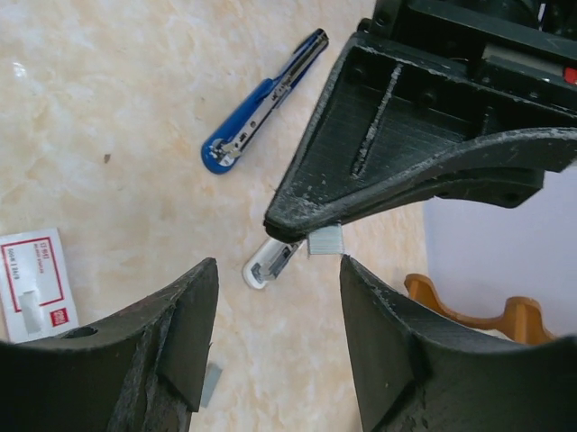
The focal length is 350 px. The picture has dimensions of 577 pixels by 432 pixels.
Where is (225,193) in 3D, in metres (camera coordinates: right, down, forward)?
(-0.064, -0.026, 0.362)

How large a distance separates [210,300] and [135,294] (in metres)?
0.178

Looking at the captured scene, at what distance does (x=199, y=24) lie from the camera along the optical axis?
370 millimetres

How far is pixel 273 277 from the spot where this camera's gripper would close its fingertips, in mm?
209

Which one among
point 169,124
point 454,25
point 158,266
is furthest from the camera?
point 169,124

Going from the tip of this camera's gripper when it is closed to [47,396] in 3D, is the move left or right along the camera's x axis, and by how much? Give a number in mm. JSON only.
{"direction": "left", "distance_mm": 28}

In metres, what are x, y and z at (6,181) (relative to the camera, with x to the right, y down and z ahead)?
(-0.188, -0.025, 0.233)

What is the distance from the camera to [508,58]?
0.130 m

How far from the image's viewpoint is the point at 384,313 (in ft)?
0.293

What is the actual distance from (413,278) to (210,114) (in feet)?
1.240

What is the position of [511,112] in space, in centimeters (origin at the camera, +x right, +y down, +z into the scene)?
(8.5, -4.1, 13.2)

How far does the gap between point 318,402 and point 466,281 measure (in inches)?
15.32

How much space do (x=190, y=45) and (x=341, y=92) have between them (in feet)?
0.900

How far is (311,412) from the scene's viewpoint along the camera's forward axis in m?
0.401

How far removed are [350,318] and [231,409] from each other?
10.08 inches

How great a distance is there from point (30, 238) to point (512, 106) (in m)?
0.268

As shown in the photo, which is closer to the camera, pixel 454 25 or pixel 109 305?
pixel 454 25

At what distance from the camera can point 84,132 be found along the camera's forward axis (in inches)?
10.73

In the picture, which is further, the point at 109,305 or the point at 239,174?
the point at 239,174

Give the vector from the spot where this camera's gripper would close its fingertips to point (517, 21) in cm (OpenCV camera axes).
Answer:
(10.3, -10.6, 0.2)

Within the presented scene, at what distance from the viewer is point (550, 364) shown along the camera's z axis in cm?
3.9

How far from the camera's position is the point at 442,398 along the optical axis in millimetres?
58

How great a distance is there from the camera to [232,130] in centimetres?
36.5

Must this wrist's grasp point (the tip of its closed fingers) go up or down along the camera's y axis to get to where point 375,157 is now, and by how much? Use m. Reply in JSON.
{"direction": "up", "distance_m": 0.044}

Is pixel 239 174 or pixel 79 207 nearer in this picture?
pixel 79 207

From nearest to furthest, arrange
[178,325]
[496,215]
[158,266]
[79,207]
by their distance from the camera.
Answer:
[178,325], [79,207], [158,266], [496,215]

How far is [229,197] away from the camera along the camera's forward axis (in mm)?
364
